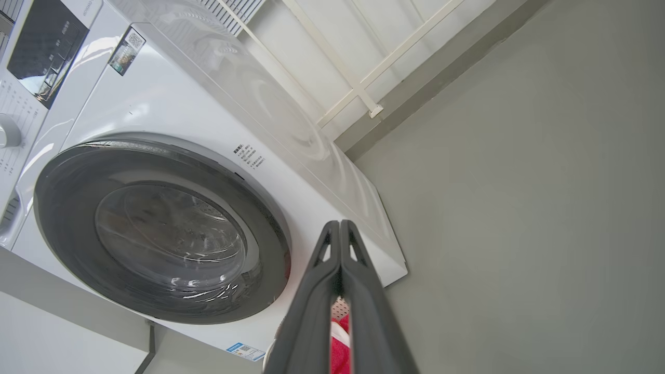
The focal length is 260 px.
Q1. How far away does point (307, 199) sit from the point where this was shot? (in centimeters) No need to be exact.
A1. Somewhere near 51 centimeters.

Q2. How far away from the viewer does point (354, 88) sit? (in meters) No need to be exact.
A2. The depth is 1.29 meters.

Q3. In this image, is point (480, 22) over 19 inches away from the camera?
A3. Yes

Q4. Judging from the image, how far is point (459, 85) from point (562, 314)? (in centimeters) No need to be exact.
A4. roughly 103 centimeters

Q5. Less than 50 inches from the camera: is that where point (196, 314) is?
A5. Yes

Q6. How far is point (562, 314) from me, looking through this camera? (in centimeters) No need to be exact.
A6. Depth: 41 centimeters.

